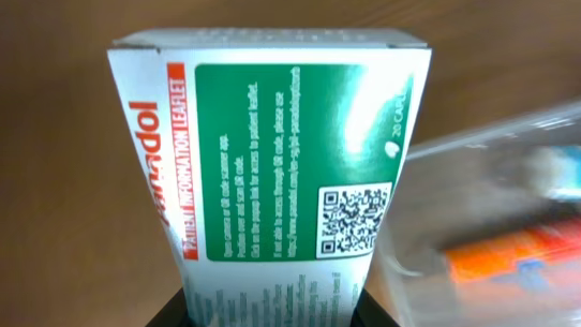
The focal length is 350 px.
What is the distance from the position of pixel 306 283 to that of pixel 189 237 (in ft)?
0.08

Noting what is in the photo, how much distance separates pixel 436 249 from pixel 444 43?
0.20 meters

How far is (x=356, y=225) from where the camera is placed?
0.06 m

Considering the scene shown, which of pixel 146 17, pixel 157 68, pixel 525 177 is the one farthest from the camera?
pixel 146 17

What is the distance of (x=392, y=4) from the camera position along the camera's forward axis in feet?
1.13

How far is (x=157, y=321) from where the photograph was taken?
0.217 feet

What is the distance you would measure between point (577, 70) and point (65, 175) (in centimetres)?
52.1

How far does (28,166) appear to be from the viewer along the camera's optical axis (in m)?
0.38

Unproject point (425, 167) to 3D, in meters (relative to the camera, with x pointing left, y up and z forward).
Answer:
(-0.128, -0.004, 0.336)

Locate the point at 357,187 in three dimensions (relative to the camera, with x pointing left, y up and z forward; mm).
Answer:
(-11, -4, 58)

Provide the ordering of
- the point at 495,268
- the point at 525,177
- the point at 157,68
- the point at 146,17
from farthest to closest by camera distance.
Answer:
the point at 146,17 → the point at 525,177 → the point at 495,268 → the point at 157,68

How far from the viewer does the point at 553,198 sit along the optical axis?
1.064ft

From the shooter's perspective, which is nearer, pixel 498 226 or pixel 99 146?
pixel 498 226

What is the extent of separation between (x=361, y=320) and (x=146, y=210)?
1.111 ft

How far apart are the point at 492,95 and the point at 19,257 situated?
0.53 metres

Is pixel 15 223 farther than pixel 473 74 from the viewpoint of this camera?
Yes

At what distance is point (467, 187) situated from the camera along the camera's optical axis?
33.2cm

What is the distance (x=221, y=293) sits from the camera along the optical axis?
0.07m

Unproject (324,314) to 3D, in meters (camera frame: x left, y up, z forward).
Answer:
(-0.007, -0.031, 0.070)

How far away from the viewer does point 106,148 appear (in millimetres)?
369

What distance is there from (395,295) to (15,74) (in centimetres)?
47.6

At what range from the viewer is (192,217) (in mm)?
59

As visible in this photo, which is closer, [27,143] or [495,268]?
[495,268]
